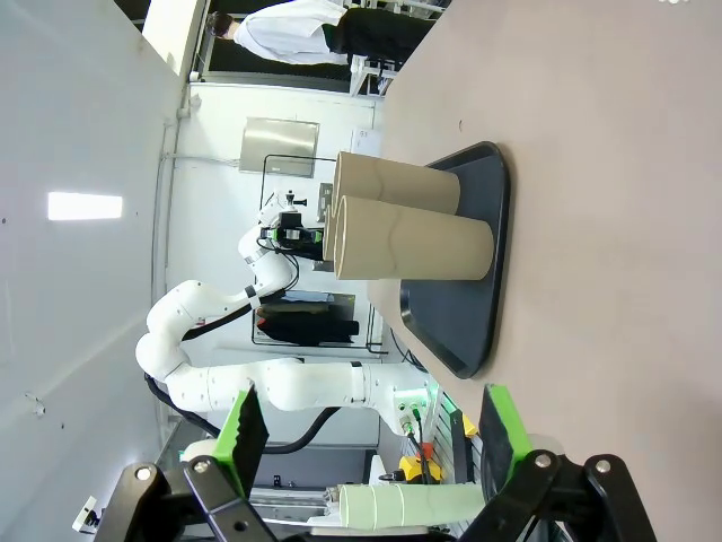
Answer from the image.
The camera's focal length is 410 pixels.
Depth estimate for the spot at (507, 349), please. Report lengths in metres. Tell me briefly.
0.38 metres, roughly.
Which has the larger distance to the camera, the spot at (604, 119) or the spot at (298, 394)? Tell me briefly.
That's the spot at (298, 394).
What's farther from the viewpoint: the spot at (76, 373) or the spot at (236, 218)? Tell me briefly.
The spot at (236, 218) is the more distant one.
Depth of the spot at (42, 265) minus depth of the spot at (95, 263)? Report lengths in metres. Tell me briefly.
Depth difference is -0.66 metres.
